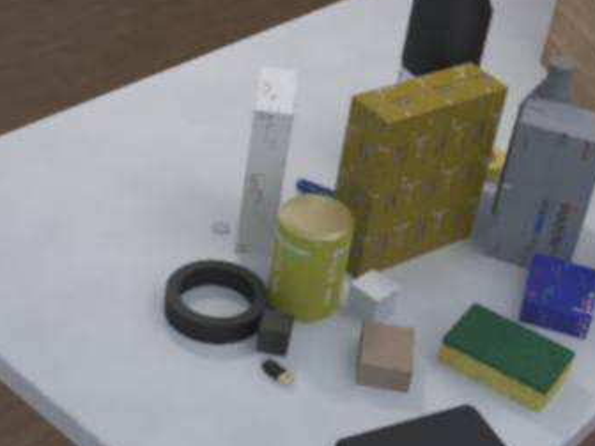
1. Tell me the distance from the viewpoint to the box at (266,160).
1.28 metres.
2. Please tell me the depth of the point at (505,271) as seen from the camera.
1.39 metres.
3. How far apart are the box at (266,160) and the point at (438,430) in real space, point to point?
0.32 metres.
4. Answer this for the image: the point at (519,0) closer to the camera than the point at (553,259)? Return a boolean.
False
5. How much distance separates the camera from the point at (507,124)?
1.64 metres.
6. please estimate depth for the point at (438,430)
1.16 metres.
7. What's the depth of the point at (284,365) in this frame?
1.22 metres.
